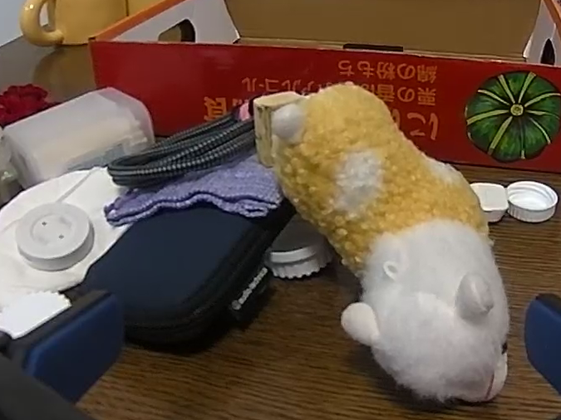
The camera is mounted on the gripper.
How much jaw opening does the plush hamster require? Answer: 6.1 cm.
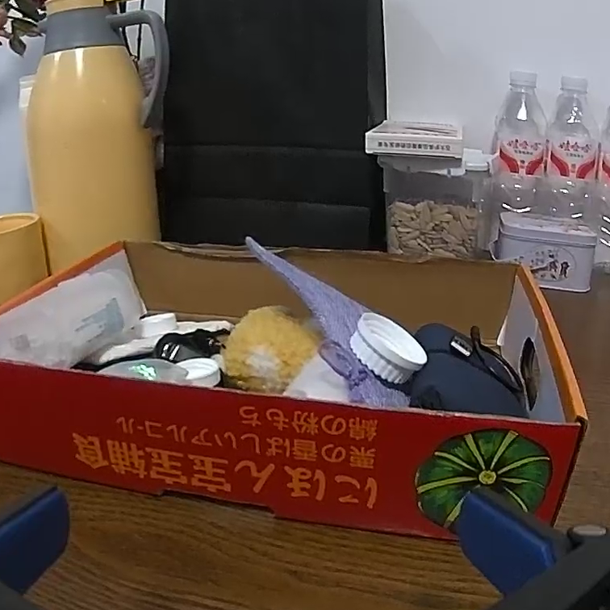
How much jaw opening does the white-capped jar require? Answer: 3.9 cm.
